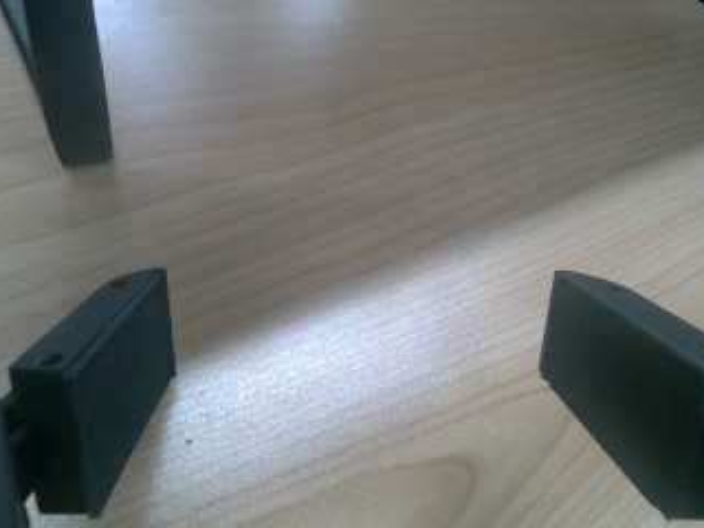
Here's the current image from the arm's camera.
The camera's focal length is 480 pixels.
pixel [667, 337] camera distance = 6.6cm
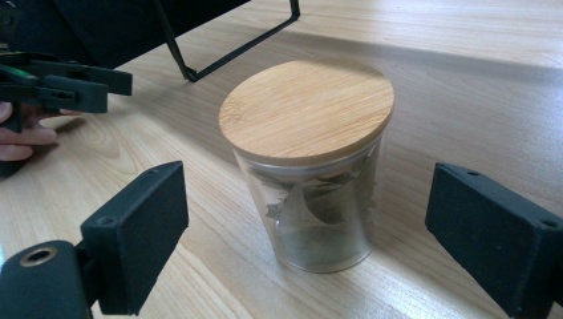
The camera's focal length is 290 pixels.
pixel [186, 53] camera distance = 40.7cm
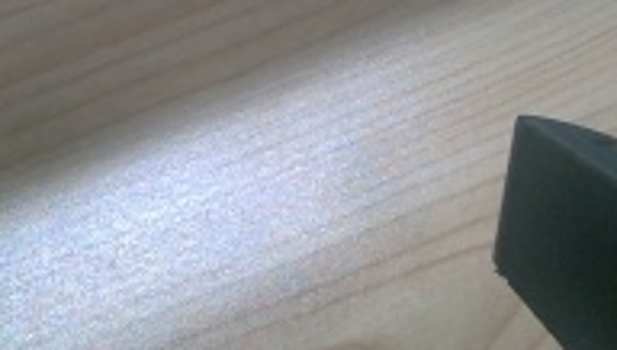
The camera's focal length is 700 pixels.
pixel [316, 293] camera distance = 12.0cm
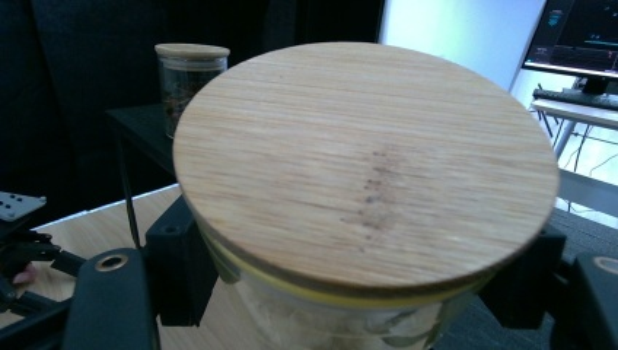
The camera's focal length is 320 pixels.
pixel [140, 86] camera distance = 121.2cm
